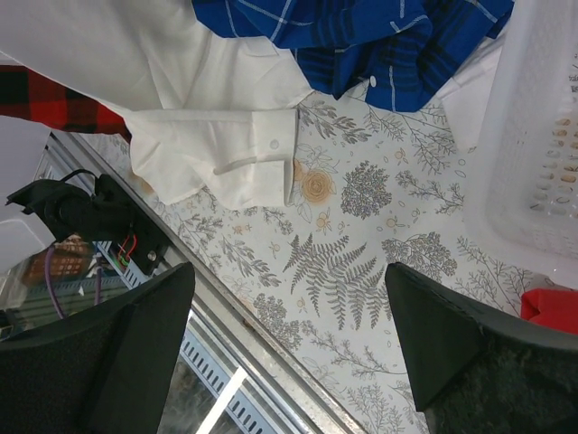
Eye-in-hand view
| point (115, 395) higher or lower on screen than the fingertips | Lower |
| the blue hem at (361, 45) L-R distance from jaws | Right: 7 cm |
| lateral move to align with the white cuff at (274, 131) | Left: 2 cm |
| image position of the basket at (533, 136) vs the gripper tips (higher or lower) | Higher |
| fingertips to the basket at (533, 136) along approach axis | 18 cm |
